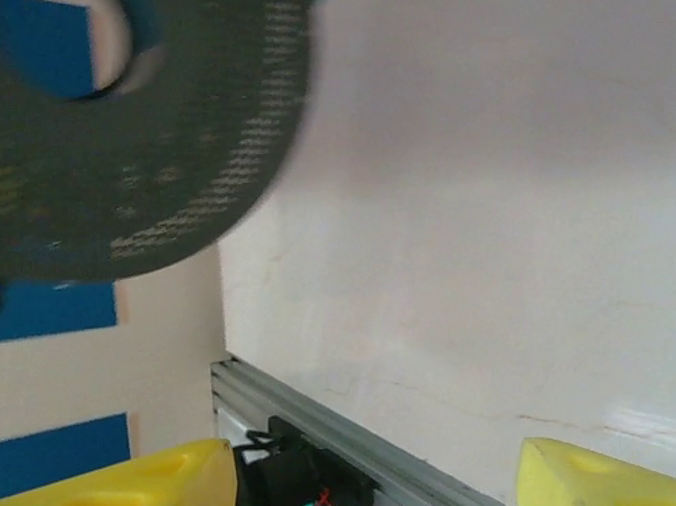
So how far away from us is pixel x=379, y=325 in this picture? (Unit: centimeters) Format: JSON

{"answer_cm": 43.6}

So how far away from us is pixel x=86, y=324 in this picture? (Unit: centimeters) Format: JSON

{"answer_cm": 71.7}

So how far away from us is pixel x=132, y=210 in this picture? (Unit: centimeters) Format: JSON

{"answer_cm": 22.2}

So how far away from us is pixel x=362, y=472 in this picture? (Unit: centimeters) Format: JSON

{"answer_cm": 47.6}

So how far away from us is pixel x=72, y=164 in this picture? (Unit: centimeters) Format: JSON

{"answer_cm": 20.4}

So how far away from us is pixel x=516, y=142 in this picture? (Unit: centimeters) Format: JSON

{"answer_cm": 30.7}

